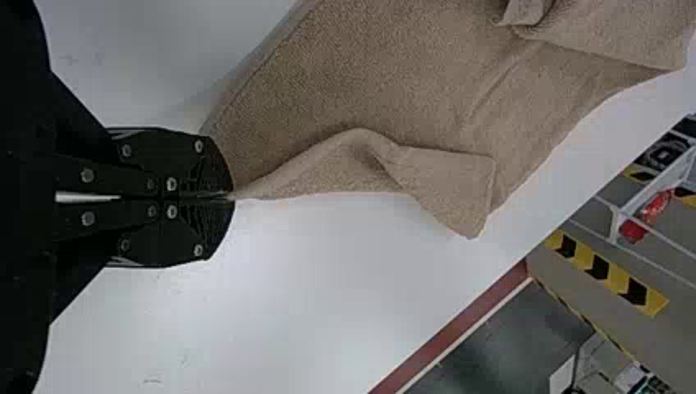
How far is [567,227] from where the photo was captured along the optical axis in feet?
6.890

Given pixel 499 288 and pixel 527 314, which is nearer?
pixel 499 288

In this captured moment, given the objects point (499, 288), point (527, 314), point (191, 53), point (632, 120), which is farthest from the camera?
point (527, 314)

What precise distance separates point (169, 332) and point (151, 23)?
0.233 metres

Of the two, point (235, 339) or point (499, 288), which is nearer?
point (235, 339)

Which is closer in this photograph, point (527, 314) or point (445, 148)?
point (445, 148)

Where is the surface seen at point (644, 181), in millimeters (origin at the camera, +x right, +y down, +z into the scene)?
(1723, -83, 2091)

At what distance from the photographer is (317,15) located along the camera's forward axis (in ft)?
0.718

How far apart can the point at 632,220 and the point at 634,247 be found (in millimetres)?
207

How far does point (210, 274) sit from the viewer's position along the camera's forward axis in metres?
0.281

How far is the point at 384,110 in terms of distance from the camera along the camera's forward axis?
10.98 inches

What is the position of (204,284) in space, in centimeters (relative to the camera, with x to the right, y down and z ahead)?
(-11.8, 7.1, 28.2)

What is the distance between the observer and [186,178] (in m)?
0.167

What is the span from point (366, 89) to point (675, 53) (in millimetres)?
335

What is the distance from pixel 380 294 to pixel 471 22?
0.292m

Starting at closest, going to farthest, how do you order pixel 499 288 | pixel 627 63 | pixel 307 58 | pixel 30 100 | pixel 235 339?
1. pixel 30 100
2. pixel 307 58
3. pixel 235 339
4. pixel 627 63
5. pixel 499 288

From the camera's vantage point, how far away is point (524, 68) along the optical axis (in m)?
0.337

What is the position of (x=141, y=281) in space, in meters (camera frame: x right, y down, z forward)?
(-0.152, 0.062, 0.254)

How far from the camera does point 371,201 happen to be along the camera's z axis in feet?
1.075

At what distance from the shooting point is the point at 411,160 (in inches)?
11.15

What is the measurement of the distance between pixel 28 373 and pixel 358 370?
1.360 feet

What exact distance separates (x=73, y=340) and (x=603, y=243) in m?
2.327

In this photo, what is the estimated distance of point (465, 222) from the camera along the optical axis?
37.4cm
